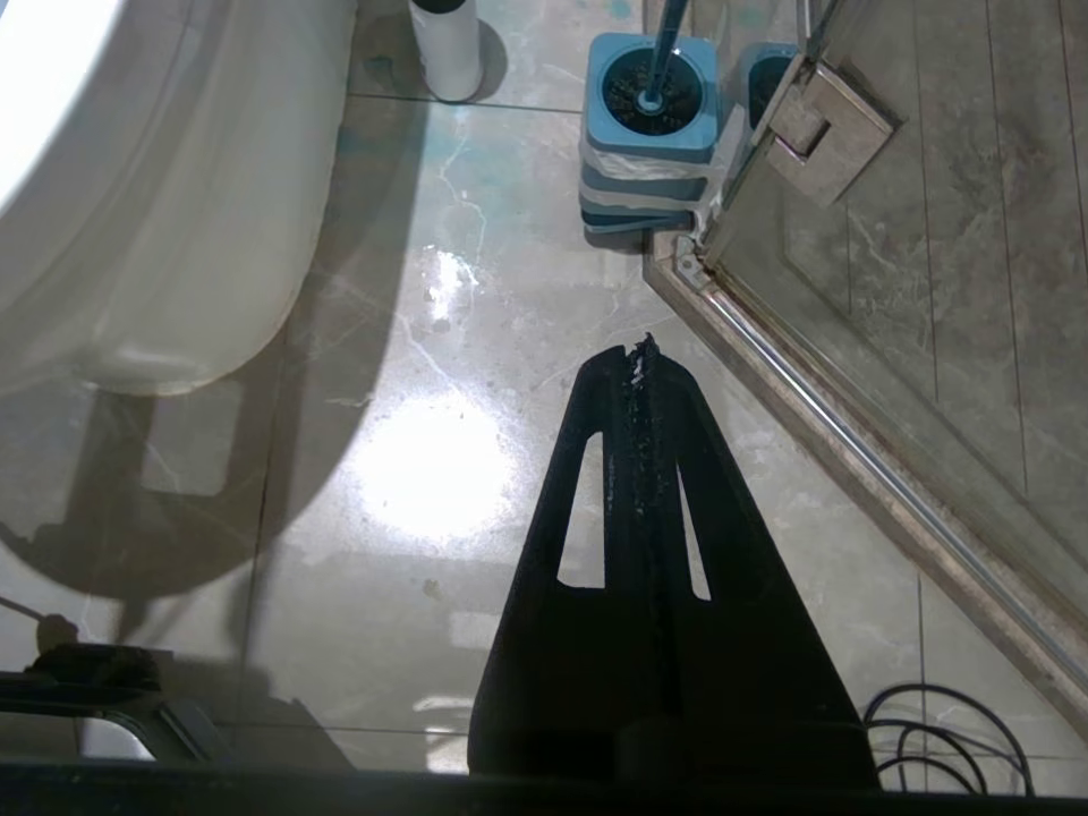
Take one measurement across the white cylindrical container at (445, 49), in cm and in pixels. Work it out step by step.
Actual size ≈ 5.6 cm
Opposite edges: (419, 52), (479, 47)
Size in pixels = sqrt((479 - 419)^2 + (52 - 47)^2) = 60 px
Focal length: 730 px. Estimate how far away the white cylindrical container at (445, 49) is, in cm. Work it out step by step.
Distance from the camera = focal length * actual size / size in pixels = 730 * 5.6 / 60 = 68.1 cm
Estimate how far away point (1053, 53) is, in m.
0.318
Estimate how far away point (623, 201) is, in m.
0.596
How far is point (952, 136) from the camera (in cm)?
38.5
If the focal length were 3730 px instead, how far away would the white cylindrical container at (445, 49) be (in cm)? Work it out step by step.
Distance from the camera = focal length * actual size / size in pixels = 3730 * 5.6 / 60 = 348.1 cm
